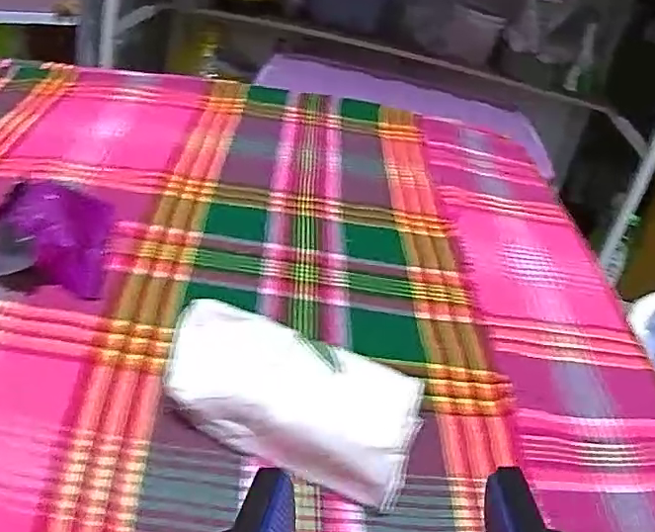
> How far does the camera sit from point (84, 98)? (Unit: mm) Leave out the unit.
436
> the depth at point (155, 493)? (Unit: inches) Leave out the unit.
7.3
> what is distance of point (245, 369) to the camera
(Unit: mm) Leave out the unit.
196
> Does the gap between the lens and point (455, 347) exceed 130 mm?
yes
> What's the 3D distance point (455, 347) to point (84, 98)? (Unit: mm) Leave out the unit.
343
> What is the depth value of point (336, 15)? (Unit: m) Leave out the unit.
1.196
